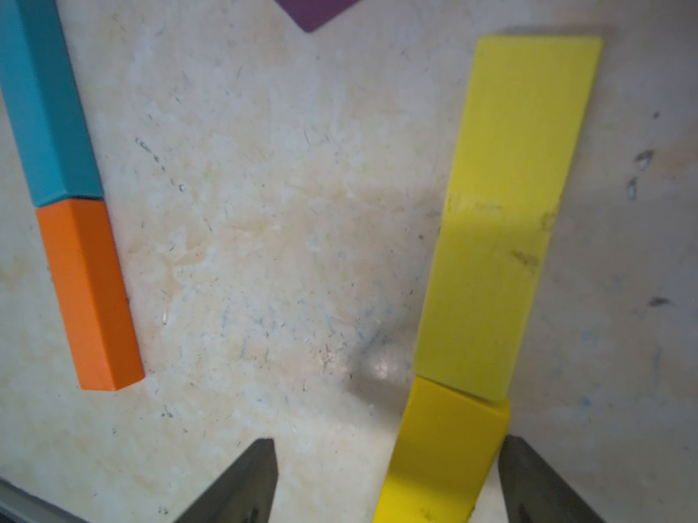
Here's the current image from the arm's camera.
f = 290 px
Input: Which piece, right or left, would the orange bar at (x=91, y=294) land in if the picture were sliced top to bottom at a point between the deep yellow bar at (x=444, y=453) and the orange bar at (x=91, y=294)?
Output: left
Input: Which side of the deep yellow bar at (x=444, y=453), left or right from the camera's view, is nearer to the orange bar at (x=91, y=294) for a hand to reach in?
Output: left
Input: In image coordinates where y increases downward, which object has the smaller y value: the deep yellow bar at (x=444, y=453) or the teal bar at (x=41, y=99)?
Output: the teal bar
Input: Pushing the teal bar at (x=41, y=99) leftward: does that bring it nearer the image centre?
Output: no
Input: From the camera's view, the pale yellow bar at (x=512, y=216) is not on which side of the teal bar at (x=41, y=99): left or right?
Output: left
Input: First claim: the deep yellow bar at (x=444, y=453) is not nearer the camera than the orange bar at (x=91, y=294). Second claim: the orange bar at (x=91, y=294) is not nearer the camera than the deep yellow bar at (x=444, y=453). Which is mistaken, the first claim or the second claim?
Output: the first claim
